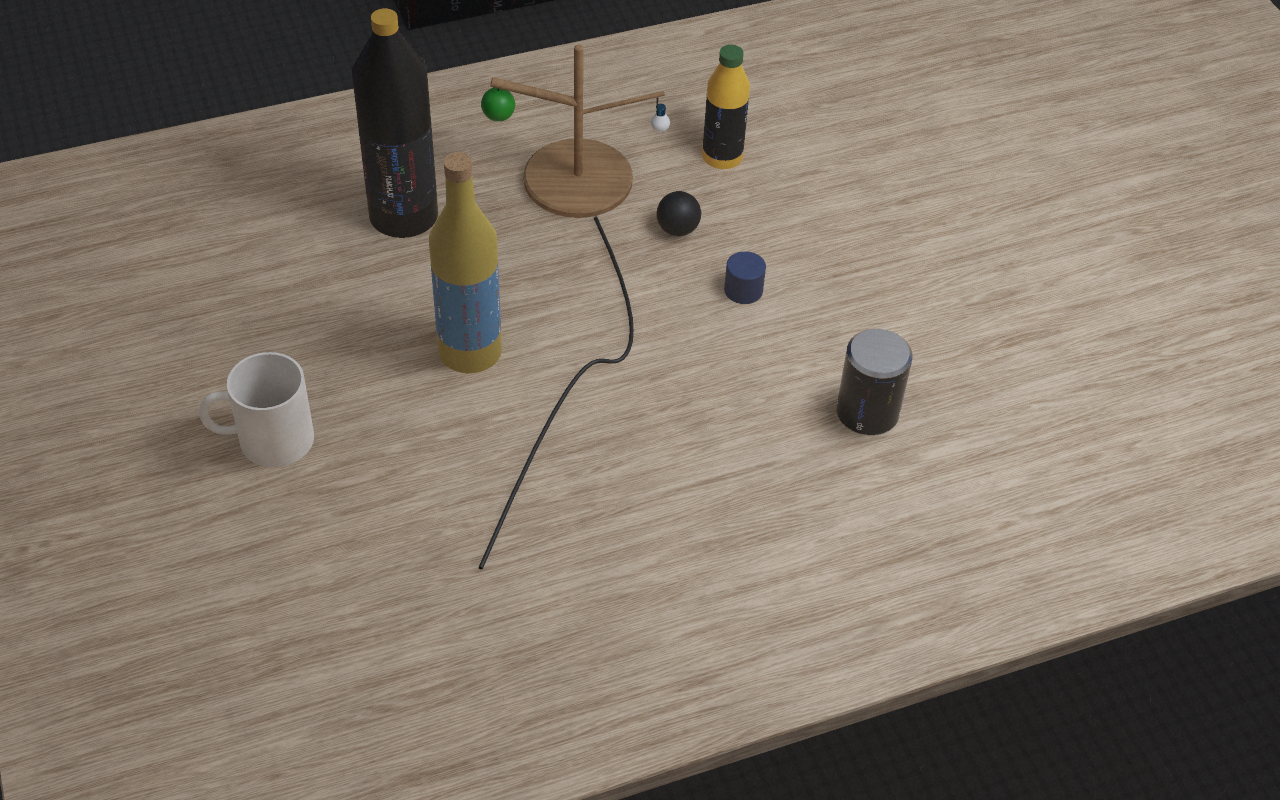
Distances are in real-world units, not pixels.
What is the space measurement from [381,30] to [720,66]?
0.448 meters

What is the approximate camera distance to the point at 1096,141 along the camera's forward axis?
7.830 ft

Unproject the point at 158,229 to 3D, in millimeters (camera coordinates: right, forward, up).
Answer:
(-606, 2226, 215)

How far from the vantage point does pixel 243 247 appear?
87.00 inches

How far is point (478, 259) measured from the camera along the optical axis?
194.9 centimetres

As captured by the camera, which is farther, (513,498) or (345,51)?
(345,51)

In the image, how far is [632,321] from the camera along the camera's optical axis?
214.3cm

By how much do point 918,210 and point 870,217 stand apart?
6.5 cm

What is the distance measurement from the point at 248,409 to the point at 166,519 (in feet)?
0.511

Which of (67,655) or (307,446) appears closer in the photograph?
(67,655)

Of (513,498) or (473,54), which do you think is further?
(473,54)

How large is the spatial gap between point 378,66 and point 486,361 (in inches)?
14.28

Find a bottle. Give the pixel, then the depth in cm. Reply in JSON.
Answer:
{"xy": [395, 131], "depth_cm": 209.4}

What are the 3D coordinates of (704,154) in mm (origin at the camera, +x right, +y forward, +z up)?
(85, 2331, 324)

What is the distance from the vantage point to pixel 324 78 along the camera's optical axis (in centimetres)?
367.6

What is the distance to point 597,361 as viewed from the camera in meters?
2.101

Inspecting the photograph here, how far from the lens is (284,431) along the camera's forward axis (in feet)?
6.395

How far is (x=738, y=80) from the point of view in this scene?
2229 millimetres
